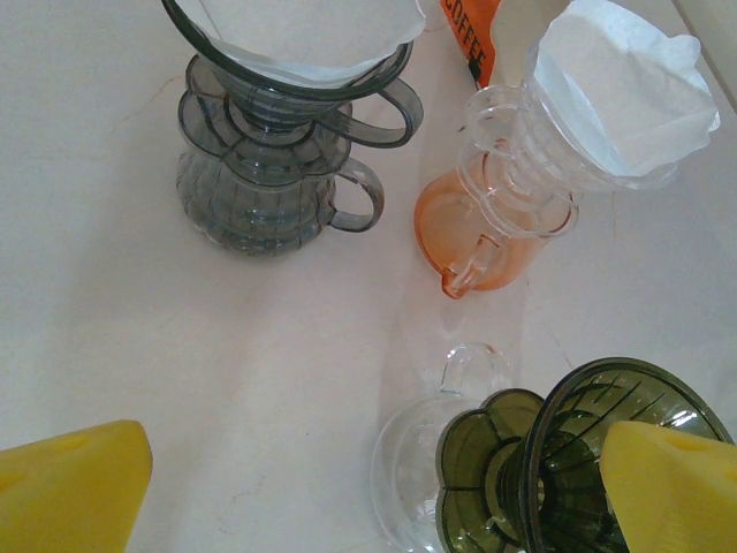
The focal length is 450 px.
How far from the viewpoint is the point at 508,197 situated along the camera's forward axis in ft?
0.963

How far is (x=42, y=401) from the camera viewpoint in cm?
25.1

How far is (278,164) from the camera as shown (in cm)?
23.7

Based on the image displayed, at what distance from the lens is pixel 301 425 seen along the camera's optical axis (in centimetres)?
29.2

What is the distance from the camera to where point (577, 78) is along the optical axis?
21.9 centimetres

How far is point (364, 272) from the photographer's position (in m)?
0.344

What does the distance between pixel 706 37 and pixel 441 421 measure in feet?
2.336

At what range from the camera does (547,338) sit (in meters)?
0.379

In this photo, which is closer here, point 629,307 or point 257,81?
point 257,81

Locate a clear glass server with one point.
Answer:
[420, 461]

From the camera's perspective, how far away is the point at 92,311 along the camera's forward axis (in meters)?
0.275

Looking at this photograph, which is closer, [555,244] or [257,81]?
[257,81]

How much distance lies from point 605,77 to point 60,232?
0.332 metres

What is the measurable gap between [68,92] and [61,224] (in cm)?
10.3

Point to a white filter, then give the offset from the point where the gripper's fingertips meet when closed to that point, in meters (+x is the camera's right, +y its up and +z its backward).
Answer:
(305, 29), offset (-0.025, 0.126, -0.073)

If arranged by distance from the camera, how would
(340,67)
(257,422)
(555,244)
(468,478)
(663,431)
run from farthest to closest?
(555,244), (257,422), (468,478), (340,67), (663,431)

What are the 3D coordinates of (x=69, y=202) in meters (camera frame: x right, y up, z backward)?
(-0.195, 0.048, -0.292)

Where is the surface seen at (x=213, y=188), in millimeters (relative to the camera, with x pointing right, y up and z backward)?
(-94, 53, -273)

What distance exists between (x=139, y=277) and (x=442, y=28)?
38.9cm
